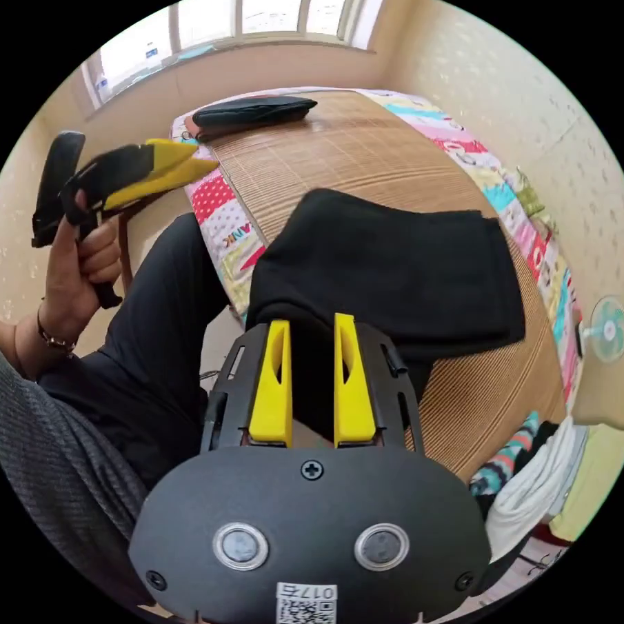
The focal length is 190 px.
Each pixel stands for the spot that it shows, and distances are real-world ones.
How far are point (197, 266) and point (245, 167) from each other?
0.848 ft

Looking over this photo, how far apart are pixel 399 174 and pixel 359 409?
1.902 ft

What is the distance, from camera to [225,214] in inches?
13.30

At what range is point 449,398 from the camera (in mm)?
283

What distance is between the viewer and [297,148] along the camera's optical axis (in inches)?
15.72

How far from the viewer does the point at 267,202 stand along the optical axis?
342mm

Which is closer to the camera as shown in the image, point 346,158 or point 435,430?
point 435,430

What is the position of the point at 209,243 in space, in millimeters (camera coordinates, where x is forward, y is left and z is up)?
(336, 199, 137)

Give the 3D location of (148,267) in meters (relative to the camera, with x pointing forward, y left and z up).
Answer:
(0.280, 0.305, 0.088)

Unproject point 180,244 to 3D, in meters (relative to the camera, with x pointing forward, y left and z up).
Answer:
(0.313, 0.255, 0.134)

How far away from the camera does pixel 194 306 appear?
1.053 feet

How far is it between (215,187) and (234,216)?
0.109m

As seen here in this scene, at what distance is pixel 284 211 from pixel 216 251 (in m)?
0.148

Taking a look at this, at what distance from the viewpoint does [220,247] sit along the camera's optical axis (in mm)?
332

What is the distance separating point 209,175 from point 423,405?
25.33 inches

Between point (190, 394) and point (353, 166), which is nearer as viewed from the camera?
point (190, 394)

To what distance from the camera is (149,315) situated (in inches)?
10.15

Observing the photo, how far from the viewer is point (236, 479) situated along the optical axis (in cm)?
3.7

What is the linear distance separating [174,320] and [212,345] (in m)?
0.742

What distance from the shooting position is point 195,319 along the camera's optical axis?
1.061 feet

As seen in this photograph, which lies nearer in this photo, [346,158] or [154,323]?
[154,323]
